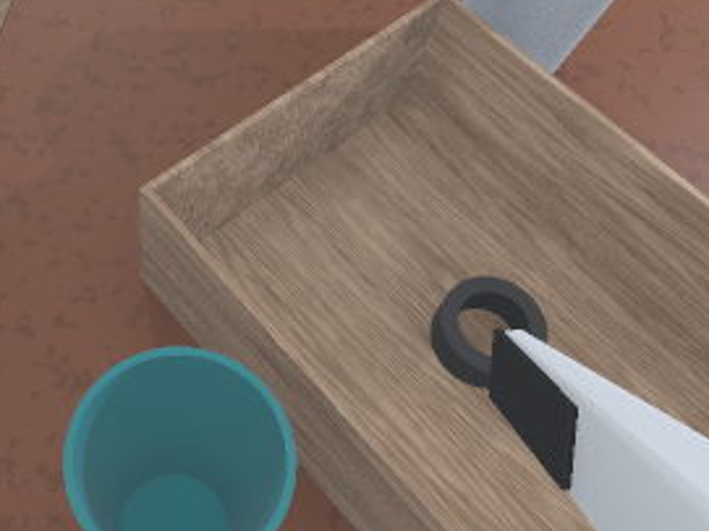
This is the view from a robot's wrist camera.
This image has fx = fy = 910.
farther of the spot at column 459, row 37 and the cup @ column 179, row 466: The spot at column 459, row 37
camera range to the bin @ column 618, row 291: 475 mm
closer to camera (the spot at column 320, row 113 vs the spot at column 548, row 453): The spot at column 548, row 453
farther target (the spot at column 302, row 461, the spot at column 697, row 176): The spot at column 697, row 176
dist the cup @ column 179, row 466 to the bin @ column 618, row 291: 231 mm
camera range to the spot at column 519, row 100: 446 mm
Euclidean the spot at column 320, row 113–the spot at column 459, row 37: 78 mm
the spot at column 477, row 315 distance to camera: 454 mm
